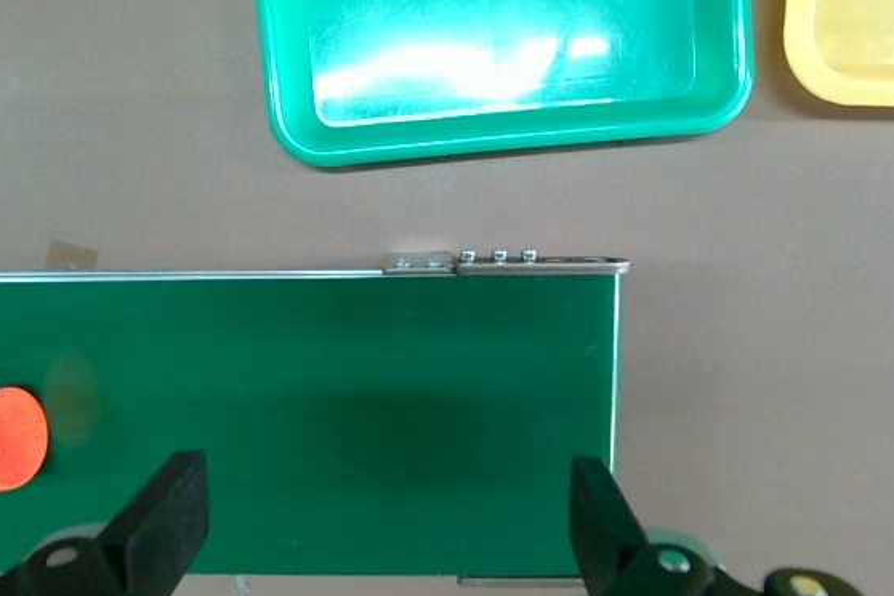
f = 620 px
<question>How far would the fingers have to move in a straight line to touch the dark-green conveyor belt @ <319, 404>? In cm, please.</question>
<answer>13.9 cm</answer>
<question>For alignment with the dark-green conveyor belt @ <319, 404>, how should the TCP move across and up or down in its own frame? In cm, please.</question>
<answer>4.3 cm left / 3.1 cm down</answer>
